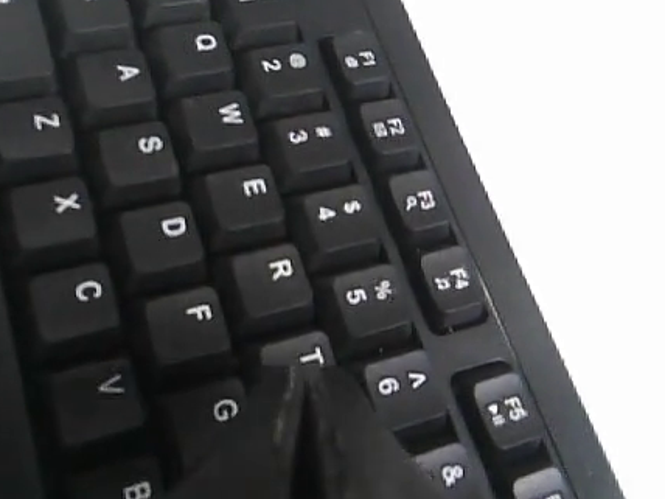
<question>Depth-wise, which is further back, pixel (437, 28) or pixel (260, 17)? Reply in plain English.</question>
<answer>Probably pixel (437, 28).</answer>
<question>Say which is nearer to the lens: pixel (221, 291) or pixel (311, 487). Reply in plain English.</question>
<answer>Pixel (311, 487), by the look of it.</answer>
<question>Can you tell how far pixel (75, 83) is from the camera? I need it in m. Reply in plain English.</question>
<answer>Close to 0.161 metres.</answer>
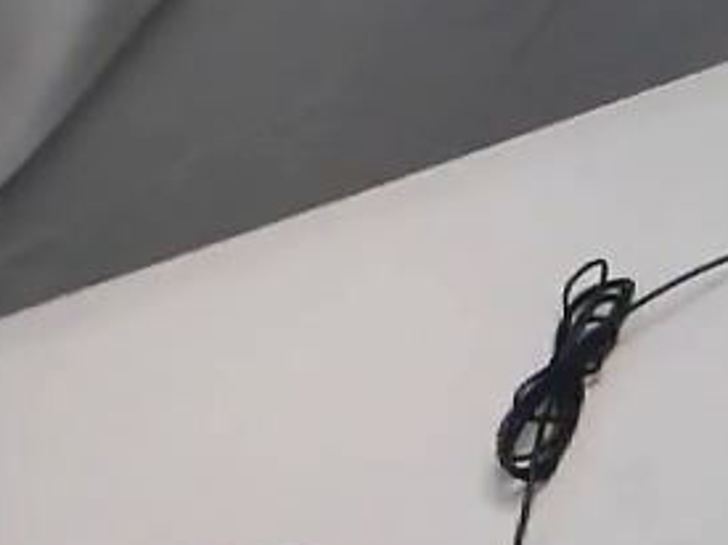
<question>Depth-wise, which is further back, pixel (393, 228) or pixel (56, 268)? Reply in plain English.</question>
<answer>Probably pixel (56, 268).</answer>
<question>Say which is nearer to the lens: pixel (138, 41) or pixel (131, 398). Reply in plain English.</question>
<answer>Pixel (131, 398), by the look of it.</answer>
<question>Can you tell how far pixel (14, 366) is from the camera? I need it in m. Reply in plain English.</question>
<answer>Close to 0.743 metres.</answer>
